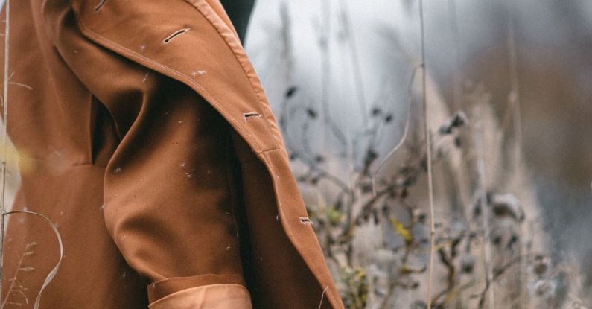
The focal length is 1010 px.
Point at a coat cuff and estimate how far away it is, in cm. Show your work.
Position in the image: (190, 284)
Opposite edges: (148, 290), (242, 276)
Span in the image = sqrt((242 - 148)^2 + (290 - 276)^2) = 95 px
Actual span ≈ 13.2 cm
Distance from the camera = focal length * actual span / span in the image = 1010 * 13.2 / 95 = 140.3 cm
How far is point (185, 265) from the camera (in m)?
1.427
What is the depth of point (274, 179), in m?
1.441
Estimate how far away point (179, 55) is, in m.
1.452
